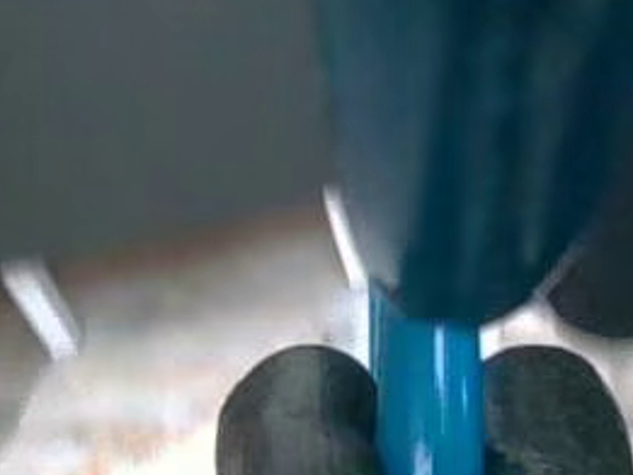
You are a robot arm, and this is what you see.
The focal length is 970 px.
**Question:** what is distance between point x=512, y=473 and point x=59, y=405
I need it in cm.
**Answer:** 116 cm.

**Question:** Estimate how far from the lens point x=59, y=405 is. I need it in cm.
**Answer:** 117 cm.

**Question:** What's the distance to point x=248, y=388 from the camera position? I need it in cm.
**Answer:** 10 cm.

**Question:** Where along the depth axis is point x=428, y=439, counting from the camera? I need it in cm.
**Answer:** 7 cm.

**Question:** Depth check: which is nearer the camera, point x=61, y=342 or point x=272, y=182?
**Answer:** Point x=272, y=182.

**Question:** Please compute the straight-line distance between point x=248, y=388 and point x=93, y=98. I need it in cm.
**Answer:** 84 cm.

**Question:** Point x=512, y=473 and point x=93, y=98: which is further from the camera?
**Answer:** Point x=93, y=98.

